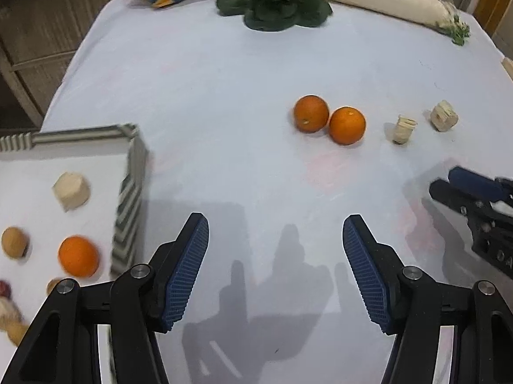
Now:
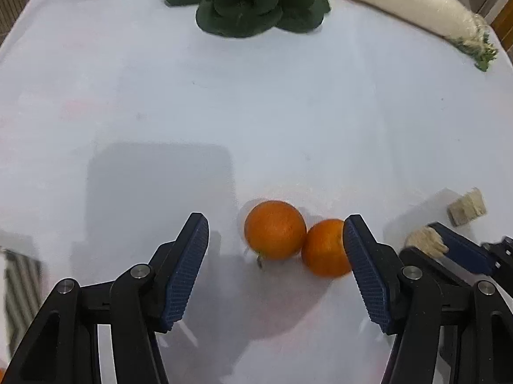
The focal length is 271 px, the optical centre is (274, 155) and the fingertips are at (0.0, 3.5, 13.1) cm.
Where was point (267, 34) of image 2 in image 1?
[290, 30]
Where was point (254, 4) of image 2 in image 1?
[281, 11]
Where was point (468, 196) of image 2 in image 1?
[440, 105]
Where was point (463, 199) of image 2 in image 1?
[436, 108]
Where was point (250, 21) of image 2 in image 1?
[279, 22]
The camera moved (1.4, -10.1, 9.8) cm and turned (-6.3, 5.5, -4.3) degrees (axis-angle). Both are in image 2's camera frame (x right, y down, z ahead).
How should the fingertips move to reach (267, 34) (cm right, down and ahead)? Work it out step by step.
In image 1: (290, 30)
Lens distortion: too large to triangulate
Depth by eye: about 23.2 cm
Right of the camera: about -0.6 cm
Down from the camera: about -11.2 cm
From the fingertips = (right, down, depth) - fingertips = (-0.6, -11.2, 23.2) - (0.0, 3.5, 13.1) = (-0.6, -14.7, 10.1) cm
If I closed now, would that point be between the fingertips? no
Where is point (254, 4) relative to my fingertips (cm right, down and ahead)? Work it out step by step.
In image 1: (281, 11)
Lens distortion: too large to triangulate
Depth by eye: about 23.4 cm
Right of the camera: about -1.9 cm
Down from the camera: about -14.7 cm
From the fingertips = (right, down, depth) - fingertips = (-1.9, -14.7, 23.4) - (0.0, 3.5, 13.1) = (-1.9, -18.2, 10.3) cm
If I closed now, would that point be between the fingertips? no
